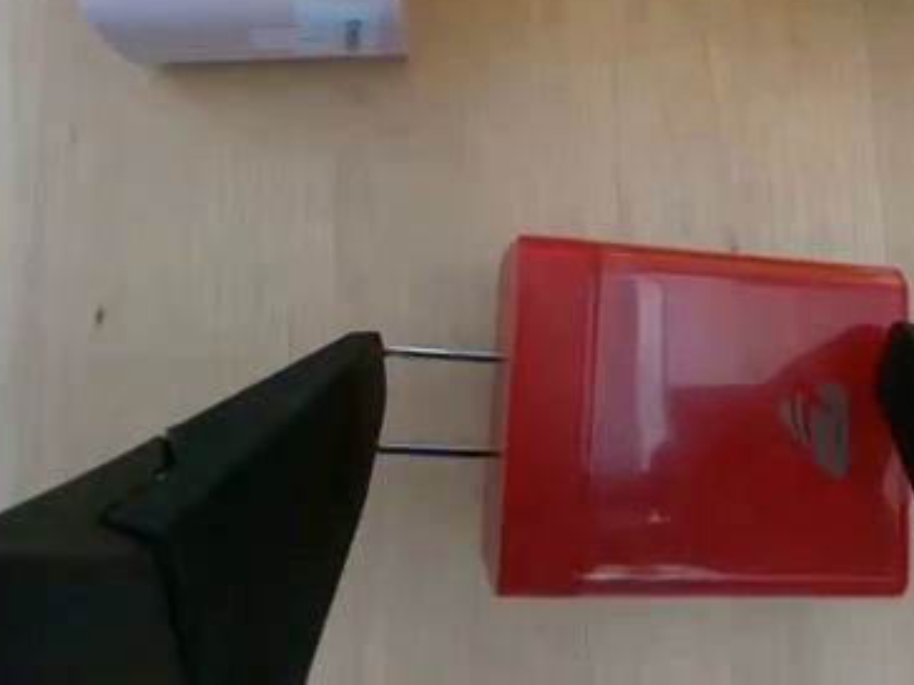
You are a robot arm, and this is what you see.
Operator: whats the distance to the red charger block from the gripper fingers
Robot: The fingertips are 0.6 inches from the red charger block.
